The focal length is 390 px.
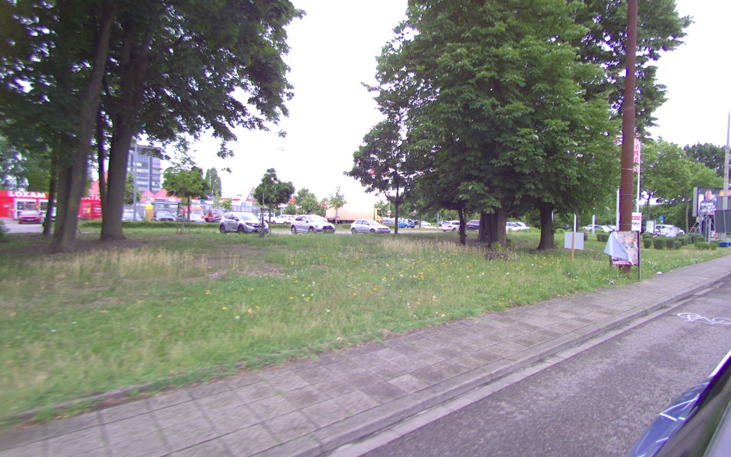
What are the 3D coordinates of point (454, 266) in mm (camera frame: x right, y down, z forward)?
(2161, 883, 9381)

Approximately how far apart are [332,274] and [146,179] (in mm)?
77907

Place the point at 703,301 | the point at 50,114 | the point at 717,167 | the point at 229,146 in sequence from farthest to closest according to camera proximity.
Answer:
the point at 717,167 → the point at 229,146 → the point at 50,114 → the point at 703,301

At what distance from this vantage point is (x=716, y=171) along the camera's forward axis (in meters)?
63.2

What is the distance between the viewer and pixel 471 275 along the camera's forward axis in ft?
28.1

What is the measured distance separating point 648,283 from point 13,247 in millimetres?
21320

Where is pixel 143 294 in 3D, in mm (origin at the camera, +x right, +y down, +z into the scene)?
(-3669, 1050, 6376)

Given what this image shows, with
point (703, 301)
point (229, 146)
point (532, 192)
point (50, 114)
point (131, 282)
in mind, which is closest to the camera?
point (131, 282)

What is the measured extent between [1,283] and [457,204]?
18487 mm

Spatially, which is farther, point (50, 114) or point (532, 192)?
point (532, 192)

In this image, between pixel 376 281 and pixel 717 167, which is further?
pixel 717 167

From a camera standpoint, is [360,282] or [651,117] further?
[651,117]

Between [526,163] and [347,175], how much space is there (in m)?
17.9

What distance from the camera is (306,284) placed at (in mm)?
7518

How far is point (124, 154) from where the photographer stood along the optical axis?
53.6 feet

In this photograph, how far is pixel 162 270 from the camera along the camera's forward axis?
9.14m

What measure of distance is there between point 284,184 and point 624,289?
39134 mm

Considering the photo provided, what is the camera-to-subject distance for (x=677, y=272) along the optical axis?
39.6 feet

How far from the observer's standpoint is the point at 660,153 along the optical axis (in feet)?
166

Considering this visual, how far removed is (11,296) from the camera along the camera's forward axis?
614 cm

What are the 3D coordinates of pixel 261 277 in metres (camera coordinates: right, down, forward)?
(-2.19, 0.98, 8.09)

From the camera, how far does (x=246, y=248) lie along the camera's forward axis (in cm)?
1614

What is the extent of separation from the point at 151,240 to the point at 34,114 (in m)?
8.52
